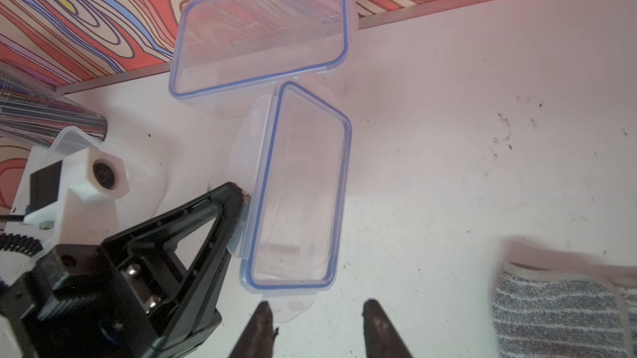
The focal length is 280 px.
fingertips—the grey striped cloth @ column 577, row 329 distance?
~26.3 centimetres
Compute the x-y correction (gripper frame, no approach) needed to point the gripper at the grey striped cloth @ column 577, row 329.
right: 21.2 centimetres, down: 13.0 centimetres
